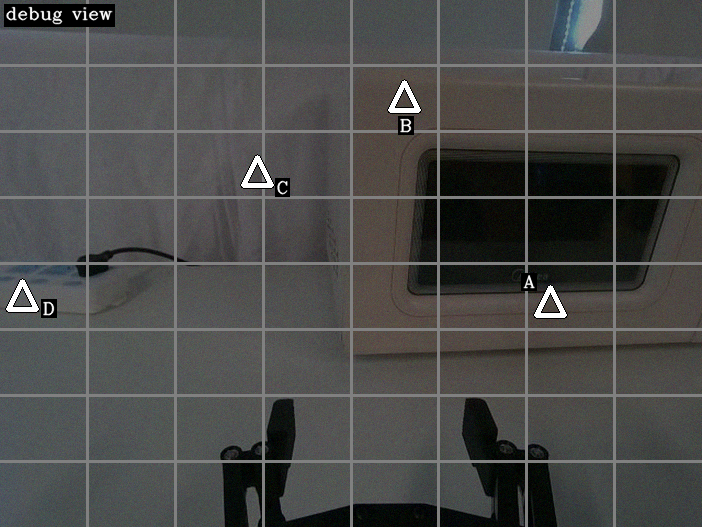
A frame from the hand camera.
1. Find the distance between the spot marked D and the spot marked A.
about 54.8 cm
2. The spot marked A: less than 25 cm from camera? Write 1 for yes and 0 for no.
0
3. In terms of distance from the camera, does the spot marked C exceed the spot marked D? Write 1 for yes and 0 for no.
1
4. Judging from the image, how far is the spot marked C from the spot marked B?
about 38.1 cm
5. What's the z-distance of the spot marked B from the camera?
about 30.6 cm
